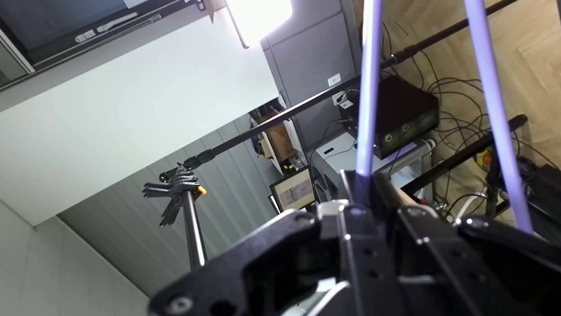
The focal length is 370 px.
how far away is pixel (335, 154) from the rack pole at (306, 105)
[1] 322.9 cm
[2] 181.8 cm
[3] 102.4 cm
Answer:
[2] 181.8 cm
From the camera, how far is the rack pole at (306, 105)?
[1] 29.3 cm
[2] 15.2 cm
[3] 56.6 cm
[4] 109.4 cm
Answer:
[4] 109.4 cm
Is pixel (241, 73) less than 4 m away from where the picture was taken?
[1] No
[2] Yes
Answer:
[2] Yes
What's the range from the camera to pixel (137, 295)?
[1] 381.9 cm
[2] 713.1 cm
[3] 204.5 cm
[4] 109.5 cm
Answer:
[1] 381.9 cm
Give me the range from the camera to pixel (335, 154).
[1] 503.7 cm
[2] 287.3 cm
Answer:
[2] 287.3 cm
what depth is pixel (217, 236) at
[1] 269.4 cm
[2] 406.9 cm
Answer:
[2] 406.9 cm
